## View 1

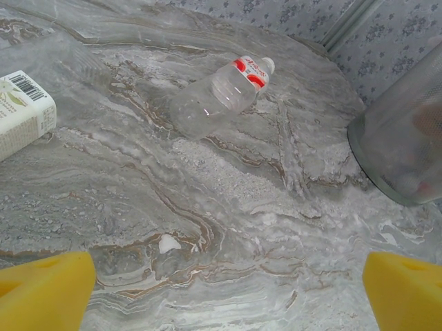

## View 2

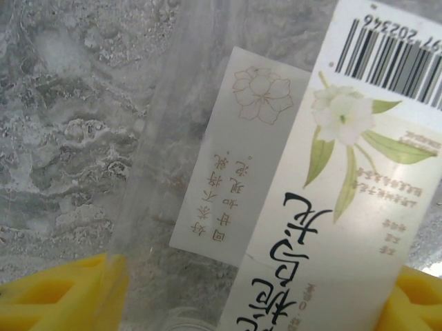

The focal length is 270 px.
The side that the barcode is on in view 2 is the right.
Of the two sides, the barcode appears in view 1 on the left.
